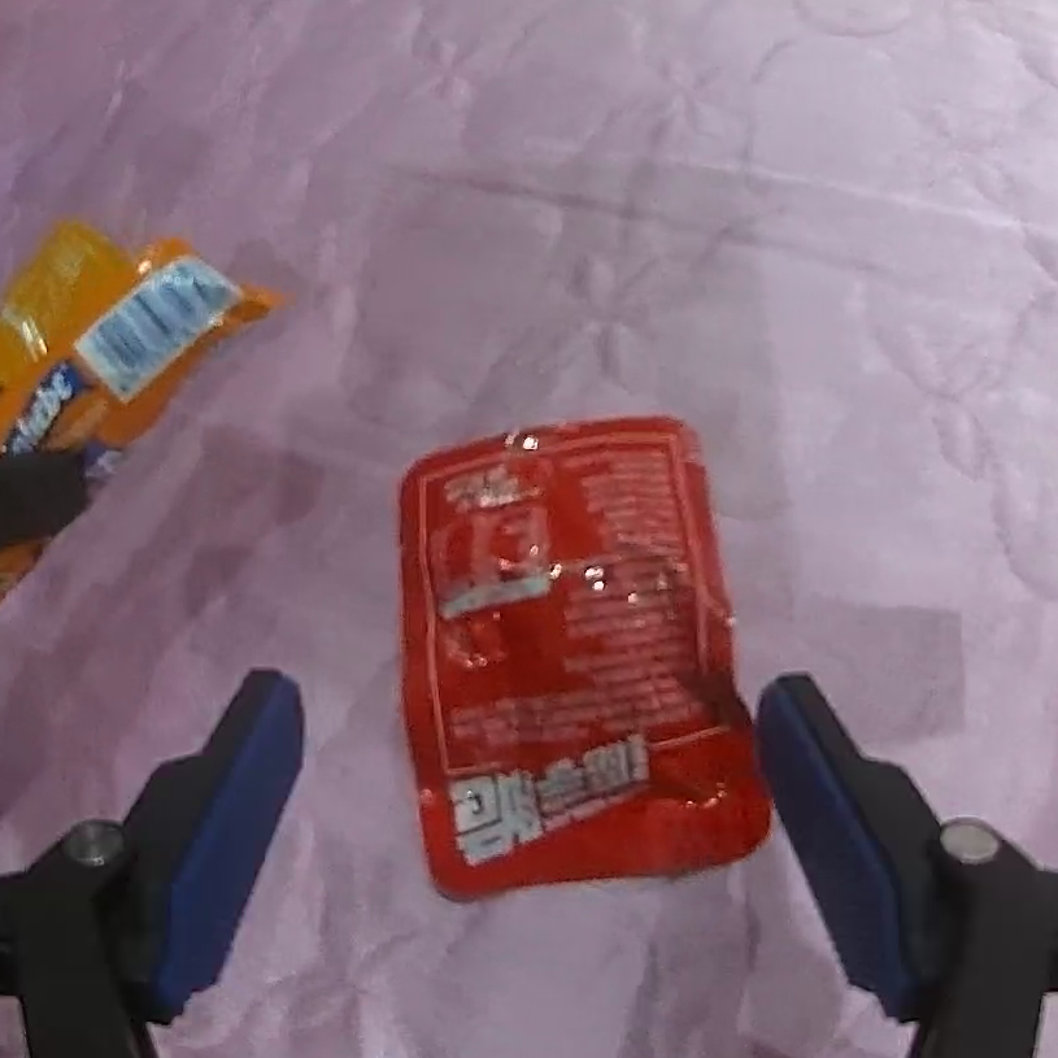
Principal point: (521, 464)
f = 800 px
Hey, could you tell me where the orange packet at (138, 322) sits relative to the gripper camera? Give me x, y, z in millimetres, with the axes defined as x right, y down, z forward. Answer: (-83, -33, 153)
Relative to the camera, where is the red snack pouch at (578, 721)? Axes are x right, y down, z forward; units are millimetres. Answer: (9, 43, 134)
